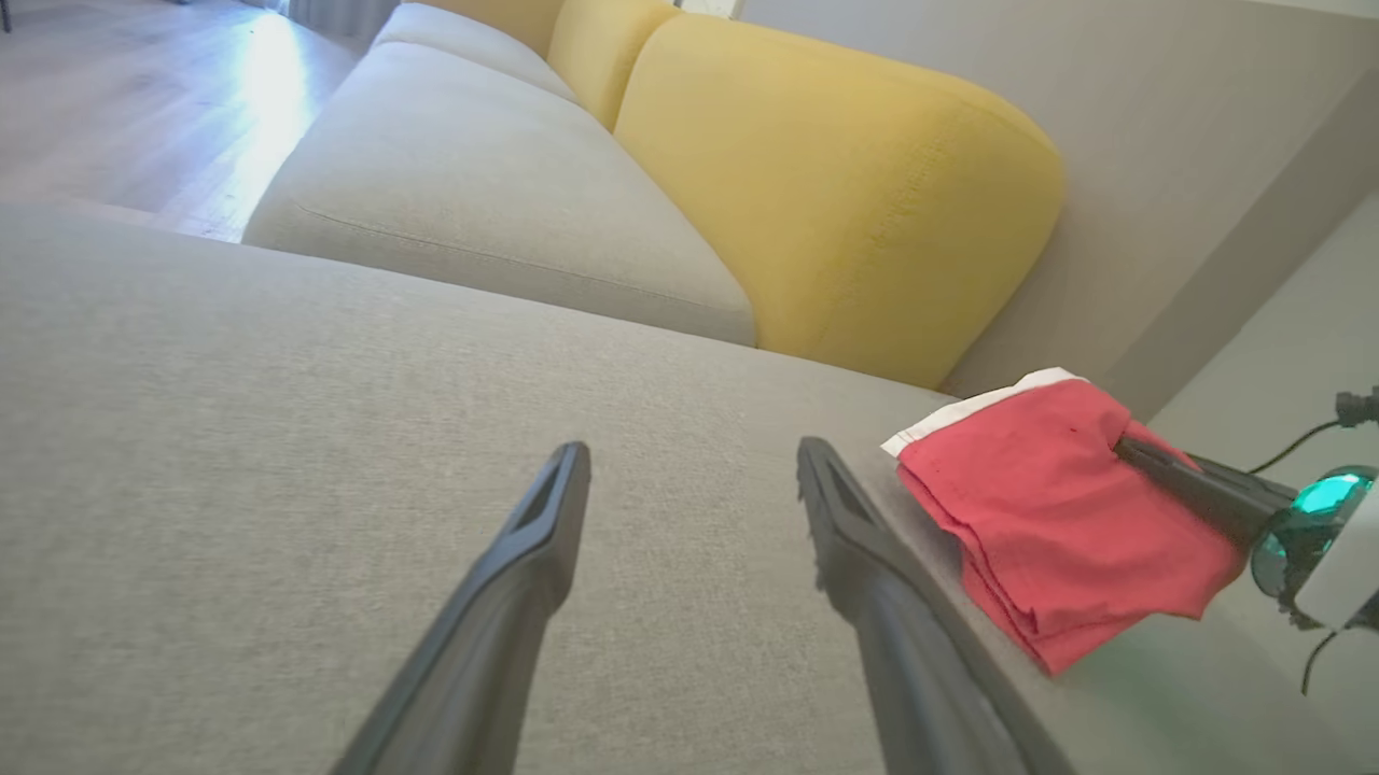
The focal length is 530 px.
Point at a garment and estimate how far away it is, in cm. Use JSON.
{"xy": [1094, 555], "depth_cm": 27.4}
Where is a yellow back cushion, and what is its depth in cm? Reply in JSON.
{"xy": [606, 28], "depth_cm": 160.0}
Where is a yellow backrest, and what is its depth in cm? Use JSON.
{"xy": [859, 175], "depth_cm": 63.3}
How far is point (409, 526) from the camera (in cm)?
19.3
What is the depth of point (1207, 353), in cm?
72.8
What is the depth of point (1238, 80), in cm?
56.1
